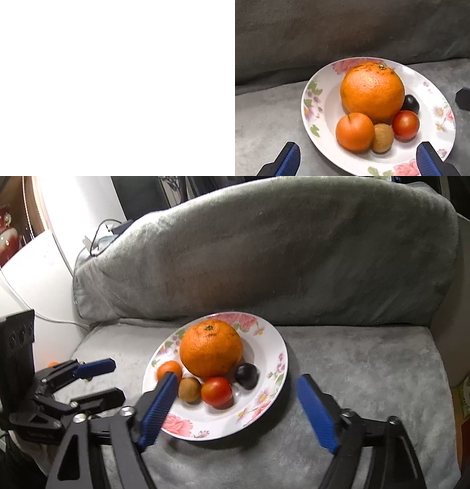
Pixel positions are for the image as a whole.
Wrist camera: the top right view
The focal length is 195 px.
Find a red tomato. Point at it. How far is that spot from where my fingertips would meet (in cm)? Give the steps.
Where the fingertips would meet: at (358, 144), depth ≈ 13.1 cm
Red tomato: at (405, 125), depth ≈ 20.3 cm
Forward = object depth − fingertip depth = 20.3 − 13.1 = 7.2 cm
Right of the fingertips ≈ 5.1 cm
Down from the fingertips ≈ 0.0 cm
Straight-line distance = √(forward² + right² + down²) = √(7.2² + 5.1² + 0.0²) = 8.8 cm
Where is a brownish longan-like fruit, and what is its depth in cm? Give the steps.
Position in the image: (383, 137)
Edges: (382, 154), (384, 123)
Size in pixels = √((384 − 382)² + (154 − 123)²) = 31 px
Actual size ≈ 3.2 cm
Distance from the camera = focal length × actual size ÷ size in pixels = 195 × 3.2 ÷ 31 = 20.1 cm
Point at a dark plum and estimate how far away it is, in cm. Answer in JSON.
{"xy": [409, 103], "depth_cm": 23.3}
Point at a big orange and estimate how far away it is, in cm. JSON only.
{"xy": [371, 90], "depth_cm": 19.3}
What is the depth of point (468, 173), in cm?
19.5
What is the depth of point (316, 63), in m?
0.25
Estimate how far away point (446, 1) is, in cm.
27.3
